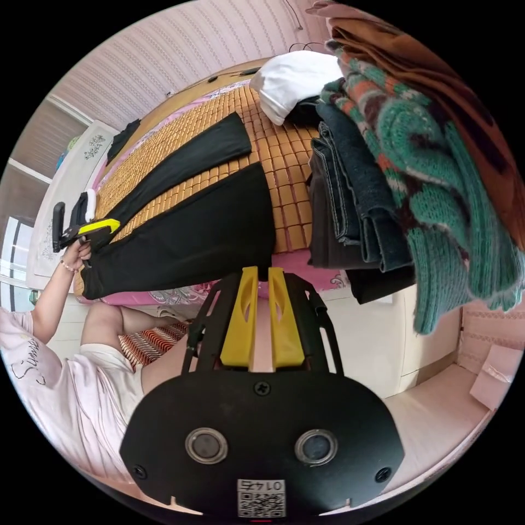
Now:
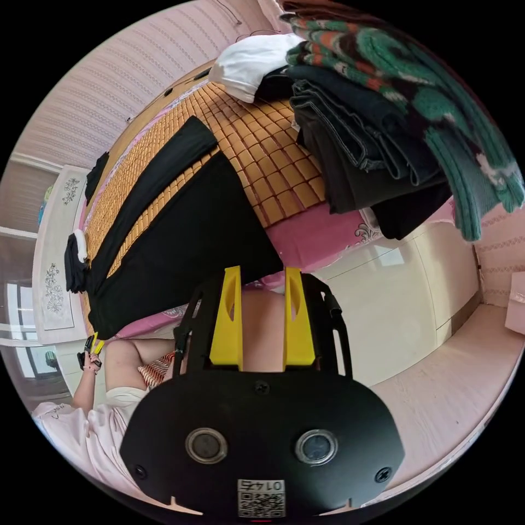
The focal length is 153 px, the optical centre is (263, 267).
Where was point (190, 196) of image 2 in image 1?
[204, 200]
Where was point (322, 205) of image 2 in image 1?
[308, 250]
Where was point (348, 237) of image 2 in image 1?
[324, 281]
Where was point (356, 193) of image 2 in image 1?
[332, 258]
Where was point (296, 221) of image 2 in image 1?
[282, 257]
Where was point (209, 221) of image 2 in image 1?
[213, 230]
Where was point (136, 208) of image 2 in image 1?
[156, 188]
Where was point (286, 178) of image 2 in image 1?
[287, 214]
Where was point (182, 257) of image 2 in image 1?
[183, 252]
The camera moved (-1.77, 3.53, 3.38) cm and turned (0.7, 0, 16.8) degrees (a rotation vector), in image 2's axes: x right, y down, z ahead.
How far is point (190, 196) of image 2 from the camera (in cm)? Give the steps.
Same point in image 1: (204, 200)
Lens distortion: too large to triangulate
Estimated depth ≈ 22.5 cm
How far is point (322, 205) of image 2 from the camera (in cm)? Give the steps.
Same point in image 1: (308, 250)
Lens distortion: too large to triangulate
Estimated depth ≈ 16.1 cm
